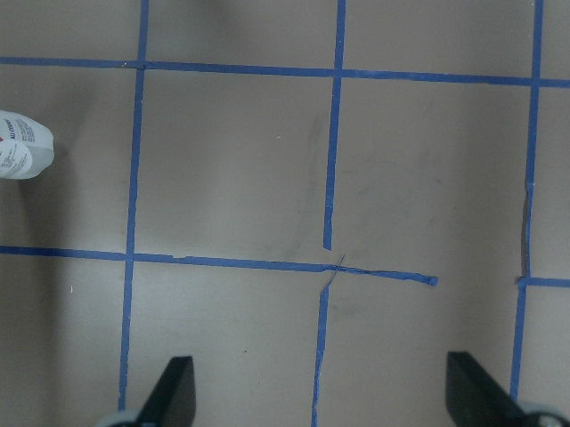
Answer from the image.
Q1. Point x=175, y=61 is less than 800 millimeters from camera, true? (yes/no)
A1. Yes.

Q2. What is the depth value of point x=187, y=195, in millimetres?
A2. 510

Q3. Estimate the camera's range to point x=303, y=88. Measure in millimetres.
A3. 501

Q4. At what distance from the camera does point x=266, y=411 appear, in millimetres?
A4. 513

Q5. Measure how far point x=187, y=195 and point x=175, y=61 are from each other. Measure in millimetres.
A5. 164

